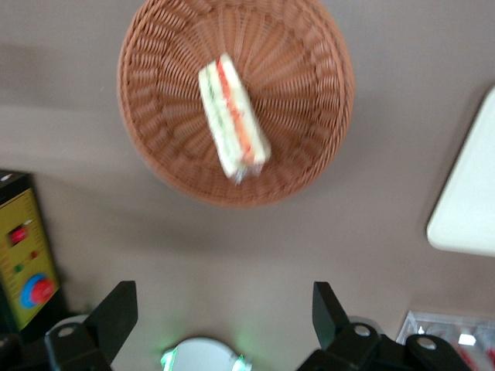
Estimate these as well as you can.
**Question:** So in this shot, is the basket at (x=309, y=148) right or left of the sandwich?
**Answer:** Right

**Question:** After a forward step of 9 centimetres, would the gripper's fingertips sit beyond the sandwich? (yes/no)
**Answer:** No

